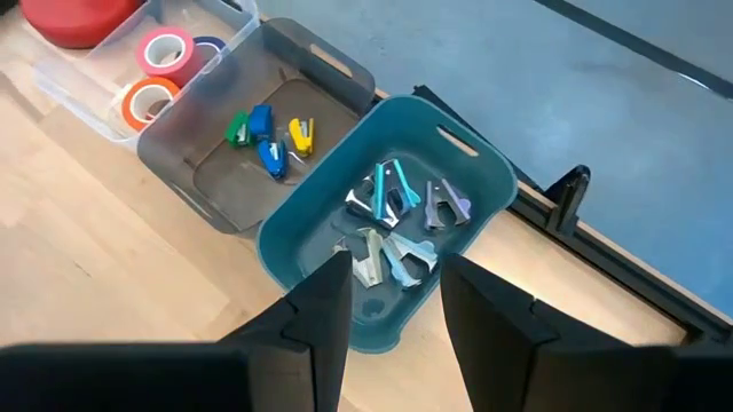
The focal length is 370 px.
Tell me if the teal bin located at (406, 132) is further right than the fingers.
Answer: yes
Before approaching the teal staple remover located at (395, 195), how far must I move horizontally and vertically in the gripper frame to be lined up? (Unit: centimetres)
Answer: 2.0 right, then 6.7 down
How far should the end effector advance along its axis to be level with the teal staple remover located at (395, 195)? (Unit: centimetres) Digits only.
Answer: 25.9
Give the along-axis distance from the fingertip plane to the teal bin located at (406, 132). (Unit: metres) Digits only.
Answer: 0.279
